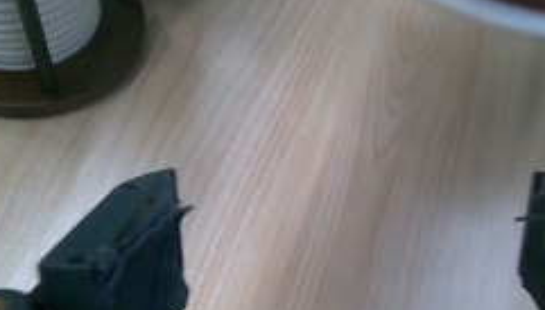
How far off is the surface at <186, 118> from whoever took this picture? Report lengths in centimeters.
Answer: 25.1
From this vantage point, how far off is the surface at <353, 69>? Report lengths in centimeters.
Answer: 28.9
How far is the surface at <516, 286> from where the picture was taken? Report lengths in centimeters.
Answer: 24.0
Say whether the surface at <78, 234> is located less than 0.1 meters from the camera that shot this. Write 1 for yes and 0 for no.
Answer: 1
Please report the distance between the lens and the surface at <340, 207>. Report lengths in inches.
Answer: 9.6
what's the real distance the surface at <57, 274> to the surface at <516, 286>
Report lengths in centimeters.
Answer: 23.8
